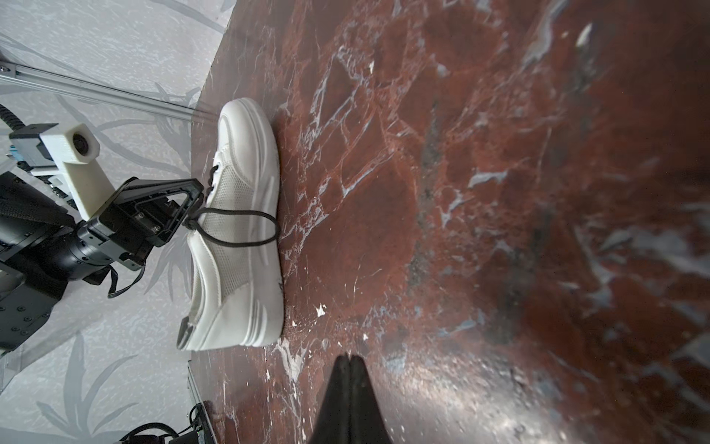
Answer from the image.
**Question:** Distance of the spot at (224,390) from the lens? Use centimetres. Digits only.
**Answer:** 43.7

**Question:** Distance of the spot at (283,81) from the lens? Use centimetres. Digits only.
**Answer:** 25.3

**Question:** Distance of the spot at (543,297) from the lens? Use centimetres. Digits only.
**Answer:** 8.9

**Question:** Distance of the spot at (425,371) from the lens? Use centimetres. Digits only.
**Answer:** 12.5

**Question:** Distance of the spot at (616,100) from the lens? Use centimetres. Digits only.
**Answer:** 7.5

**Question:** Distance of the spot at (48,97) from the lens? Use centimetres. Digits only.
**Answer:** 62.2

